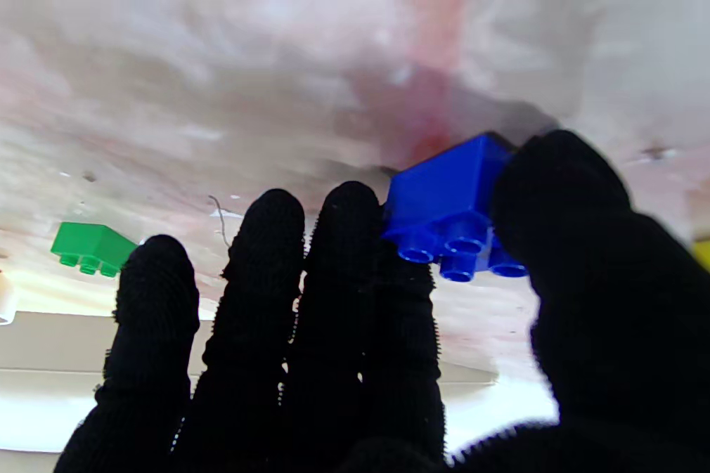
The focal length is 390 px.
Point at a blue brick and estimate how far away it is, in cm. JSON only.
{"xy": [438, 230], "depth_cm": 10.0}
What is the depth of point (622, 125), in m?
0.09
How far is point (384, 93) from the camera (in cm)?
8.9
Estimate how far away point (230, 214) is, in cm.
17.1
